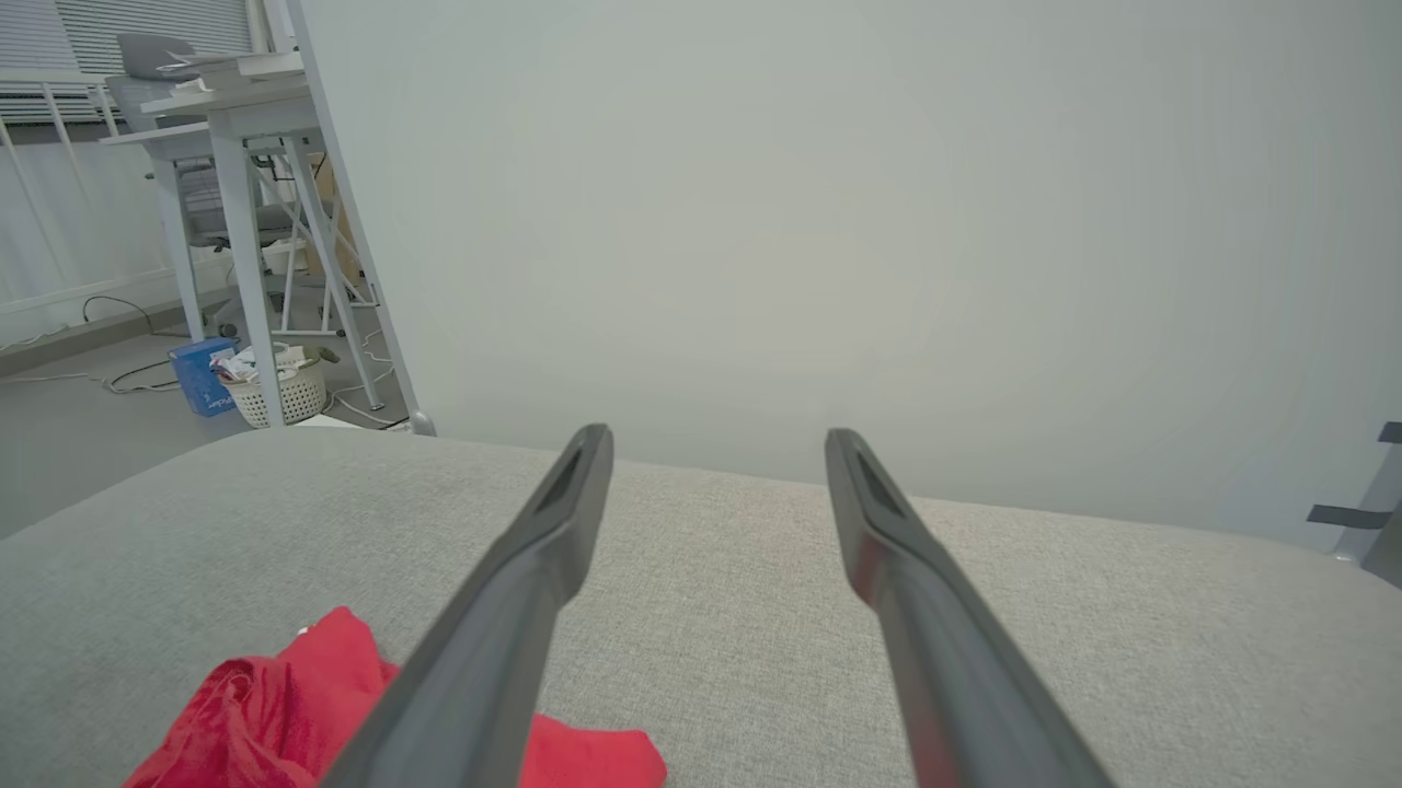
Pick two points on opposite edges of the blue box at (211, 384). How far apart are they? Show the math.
Physical size ≈ 22.0 cm
Endpoints: (199, 342), (219, 412)
Apparent size = √((219 - 199)² + (412 - 342)²) = 73 px
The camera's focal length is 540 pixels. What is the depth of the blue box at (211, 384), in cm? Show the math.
Distance from the camera = focal length · physical size / apparent size = 540 · 22.0 / 73 = 162.7 cm
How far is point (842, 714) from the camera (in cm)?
25.3
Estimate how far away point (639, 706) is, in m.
0.262
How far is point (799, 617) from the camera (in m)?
0.308
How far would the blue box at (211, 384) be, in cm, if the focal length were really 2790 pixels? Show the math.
Distance from the camera = focal length · physical size / apparent size = 2790 · 22.0 / 73 = 840.8 cm
